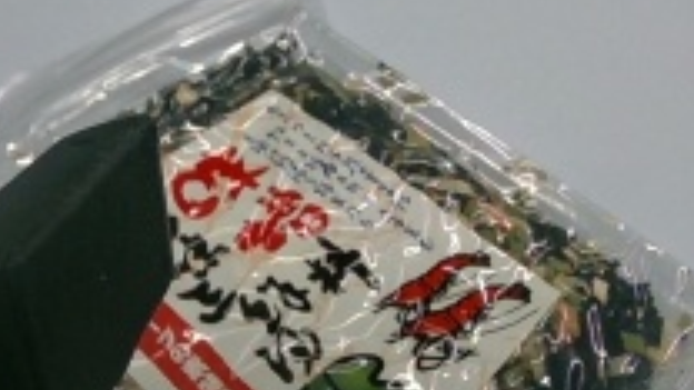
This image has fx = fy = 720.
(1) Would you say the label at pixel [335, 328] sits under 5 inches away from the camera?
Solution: no
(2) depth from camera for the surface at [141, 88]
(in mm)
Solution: 256 millimetres
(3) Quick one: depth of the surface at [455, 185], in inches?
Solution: 9.2 inches
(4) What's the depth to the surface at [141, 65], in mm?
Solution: 265 millimetres
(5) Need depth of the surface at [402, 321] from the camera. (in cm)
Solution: 19.9 centimetres
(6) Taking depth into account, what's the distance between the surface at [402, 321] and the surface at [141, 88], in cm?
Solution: 12.6 centimetres
